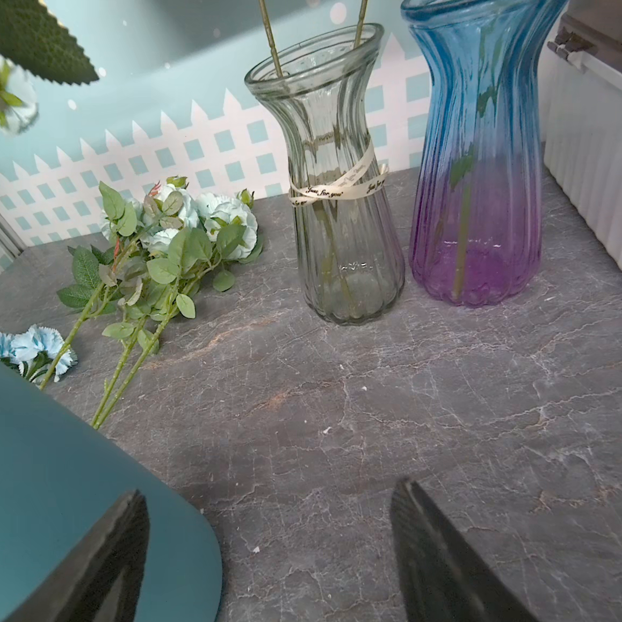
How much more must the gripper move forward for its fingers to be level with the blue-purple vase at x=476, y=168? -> 22.3 cm
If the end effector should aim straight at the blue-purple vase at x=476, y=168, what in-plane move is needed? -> right 15.6 cm, up 5.8 cm
